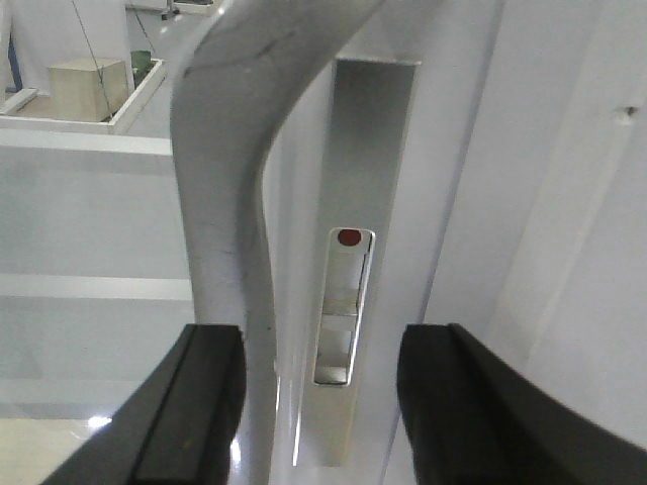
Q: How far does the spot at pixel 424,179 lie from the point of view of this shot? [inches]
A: 8.4
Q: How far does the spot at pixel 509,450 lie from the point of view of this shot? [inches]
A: 2.8
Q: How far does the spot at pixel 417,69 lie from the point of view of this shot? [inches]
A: 7.6
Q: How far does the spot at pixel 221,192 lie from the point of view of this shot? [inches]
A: 5.9
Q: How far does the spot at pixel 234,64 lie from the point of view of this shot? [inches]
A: 4.7
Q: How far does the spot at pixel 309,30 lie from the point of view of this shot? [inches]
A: 4.5
